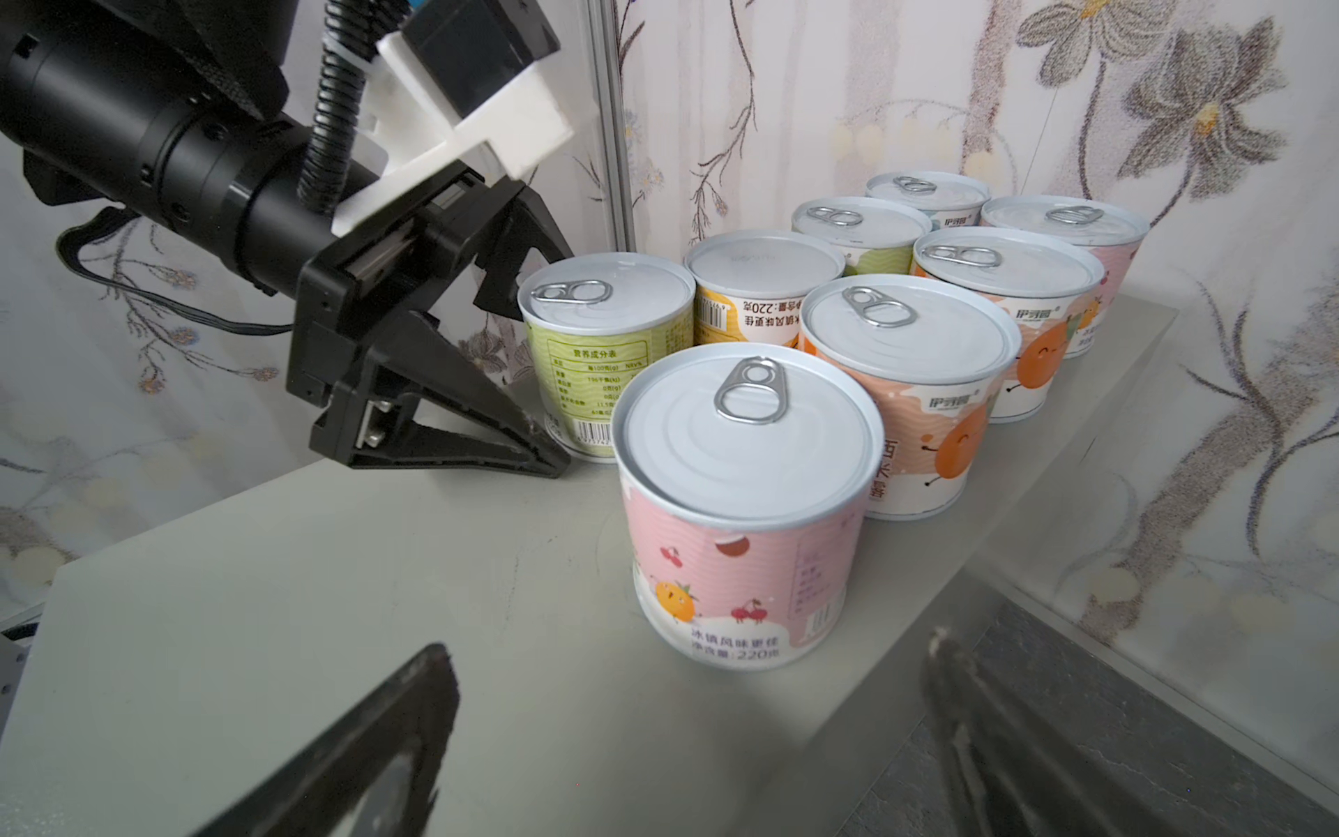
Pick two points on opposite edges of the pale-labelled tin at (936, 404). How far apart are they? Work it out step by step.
True size ~ 8.5 cm
Edge pixels: (884, 274), (966, 478)
Size in the image = sqrt((966 - 884)**2 + (478 - 274)**2) = 220 px
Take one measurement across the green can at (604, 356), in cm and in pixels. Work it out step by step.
True size ~ 6.5 cm
Edge pixels: (535, 372), (692, 337)
Size in the image = sqrt((692 - 535)**2 + (372 - 337)**2) = 161 px
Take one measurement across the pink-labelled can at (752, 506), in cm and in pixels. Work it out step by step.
True size ~ 6.2 cm
Edge pixels: (620, 473), (858, 534)
Size in the image = sqrt((858 - 620)**2 + (534 - 473)**2) = 246 px
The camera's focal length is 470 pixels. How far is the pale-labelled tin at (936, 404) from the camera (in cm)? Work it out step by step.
Distance = focal length * true size / size in the image = 470 * 8.5 / 220 = 18.2 cm
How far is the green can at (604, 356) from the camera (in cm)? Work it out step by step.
Distance = focal length * true size / size in the image = 470 * 6.5 / 161 = 19.0 cm
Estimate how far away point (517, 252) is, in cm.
23.8
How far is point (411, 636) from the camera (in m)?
0.15
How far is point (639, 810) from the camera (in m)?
0.12
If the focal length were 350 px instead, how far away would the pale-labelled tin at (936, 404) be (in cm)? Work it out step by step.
Distance = focal length * true size / size in the image = 350 * 8.5 / 220 = 13.5 cm
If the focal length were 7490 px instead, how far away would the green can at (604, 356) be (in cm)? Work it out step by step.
Distance = focal length * true size / size in the image = 7490 * 6.5 / 161 = 302.4 cm
